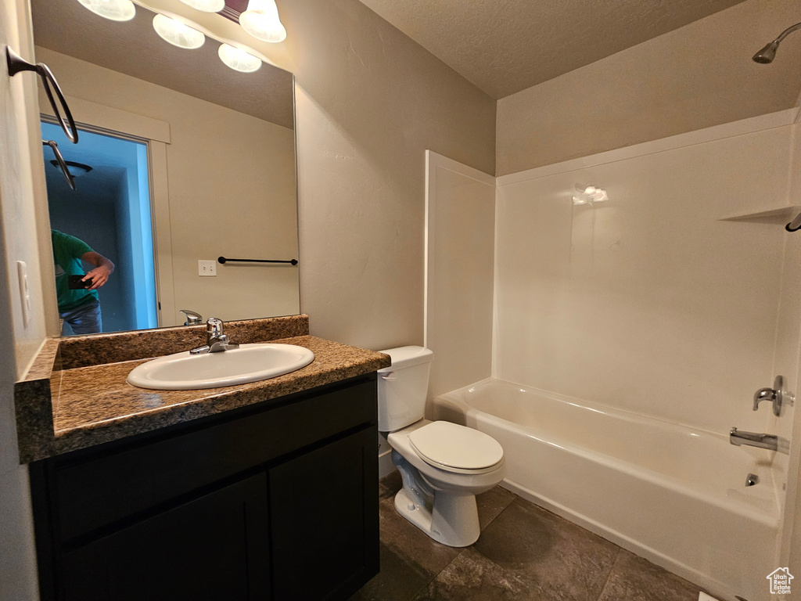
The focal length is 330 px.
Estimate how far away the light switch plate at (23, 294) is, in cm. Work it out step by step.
Opposite edges: (20, 260), (27, 327)
True size ≈ 12.9 cm
Size in pixels = √((27 - 20)² + (327 - 260)²) = 67 px
Depth = focal length × true size / size in pixels = 330 × 12.9 / 67 = 63.5 cm
